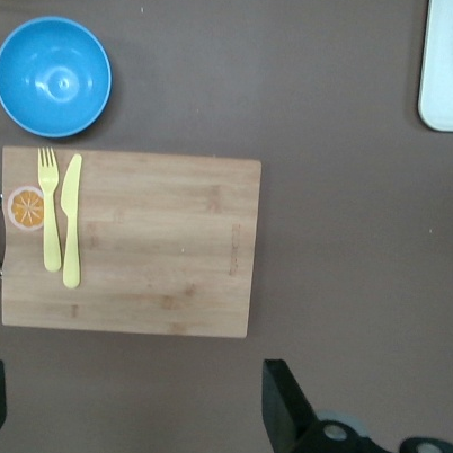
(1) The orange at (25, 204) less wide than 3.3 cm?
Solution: no
